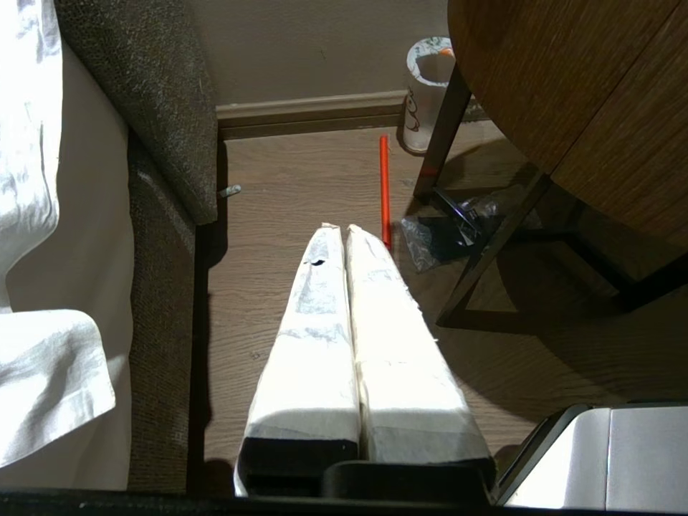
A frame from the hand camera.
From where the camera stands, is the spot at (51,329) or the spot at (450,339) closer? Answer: The spot at (51,329).
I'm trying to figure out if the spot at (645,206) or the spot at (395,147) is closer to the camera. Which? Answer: The spot at (645,206).
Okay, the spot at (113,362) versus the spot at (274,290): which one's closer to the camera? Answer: The spot at (113,362).
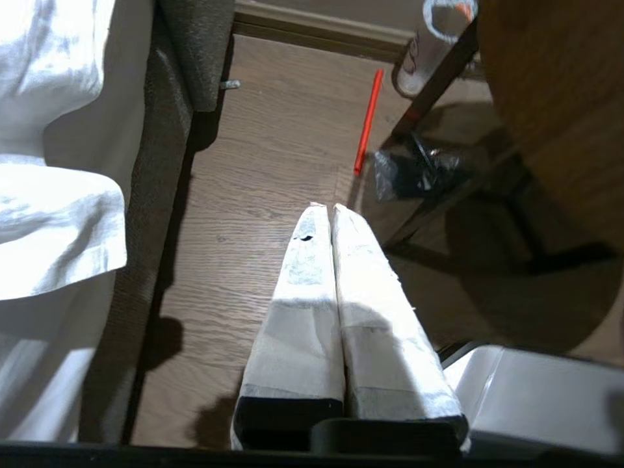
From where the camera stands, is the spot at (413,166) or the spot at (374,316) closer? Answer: The spot at (374,316).
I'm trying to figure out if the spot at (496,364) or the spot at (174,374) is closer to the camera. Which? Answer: The spot at (496,364).
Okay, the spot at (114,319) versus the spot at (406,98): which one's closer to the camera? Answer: The spot at (114,319).
